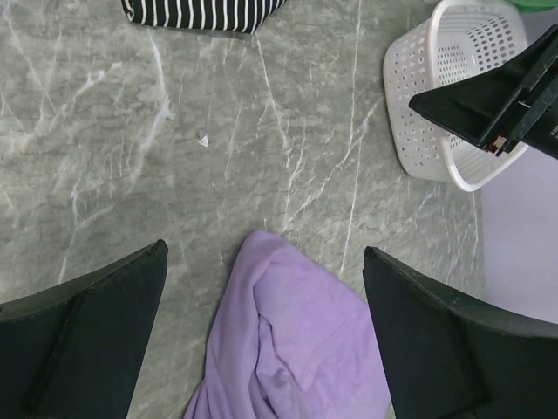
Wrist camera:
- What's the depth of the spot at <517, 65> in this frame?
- 27.3cm.
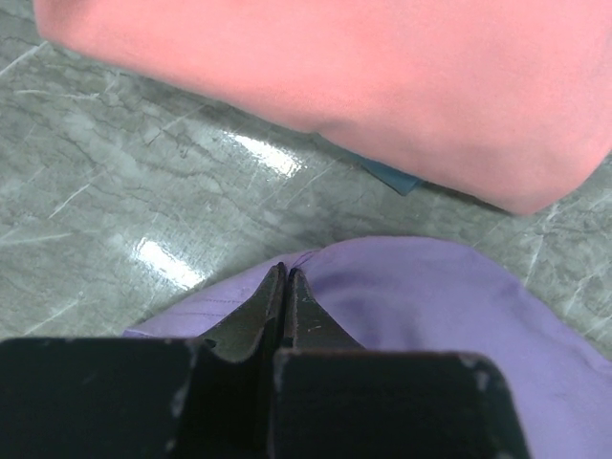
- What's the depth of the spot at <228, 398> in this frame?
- 5.0cm.
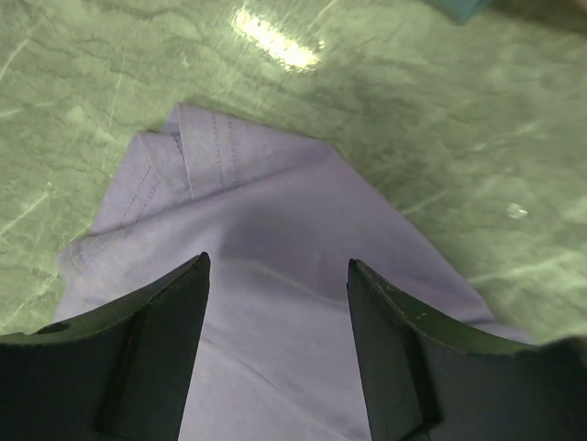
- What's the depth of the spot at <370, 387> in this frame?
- 10.9cm.
